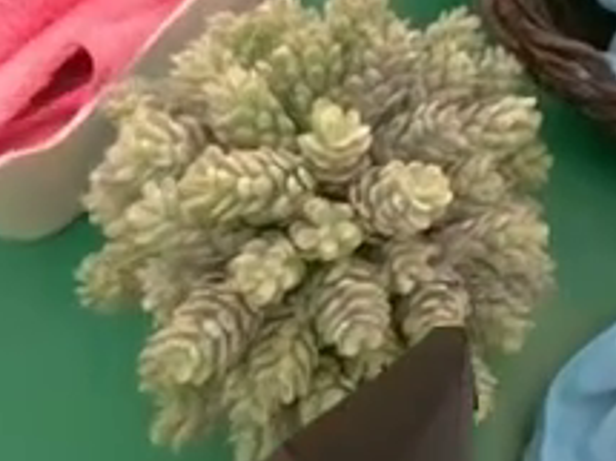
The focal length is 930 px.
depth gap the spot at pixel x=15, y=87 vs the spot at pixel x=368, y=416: 26.9 centimetres
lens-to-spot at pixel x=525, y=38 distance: 30.7 centimetres
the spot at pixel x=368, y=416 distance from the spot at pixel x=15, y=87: 29.5 centimetres
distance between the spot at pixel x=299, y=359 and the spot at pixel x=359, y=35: 9.5 centimetres
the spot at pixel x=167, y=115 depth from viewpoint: 29.8 centimetres
